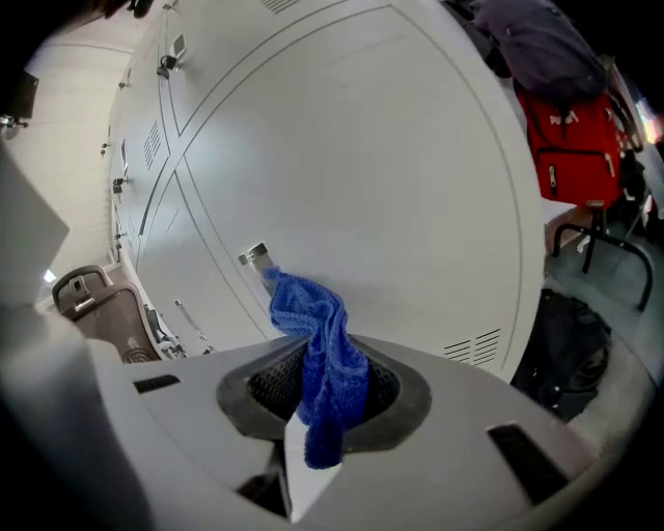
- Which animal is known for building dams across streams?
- The beaver.
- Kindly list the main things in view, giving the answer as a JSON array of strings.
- ["light-coloured metal lockers or cabinets", "blue cloth", "red bag", "dark bag on top of the red bag", "black bag on the floor", "brown case-like object", "gripper"]
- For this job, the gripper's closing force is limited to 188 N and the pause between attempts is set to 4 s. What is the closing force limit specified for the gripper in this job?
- The closing force of the gripper is limited to 188 N.
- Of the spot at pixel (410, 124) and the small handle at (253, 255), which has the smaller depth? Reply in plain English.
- It looks like the spot at pixel (410, 124) is nearer.
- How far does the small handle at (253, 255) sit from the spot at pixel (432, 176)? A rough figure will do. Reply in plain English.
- About 17 centimetres.
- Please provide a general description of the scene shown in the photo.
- The photo presents a wide-angle view of light-coloured metal lockers or cabinets with vents, locks and handles. A blue cloth hangs in front of one of the doors, near the gripper at the bottom of the view. Bags, including a red one, are visible on the right, and a brown case-like object stands on the left.
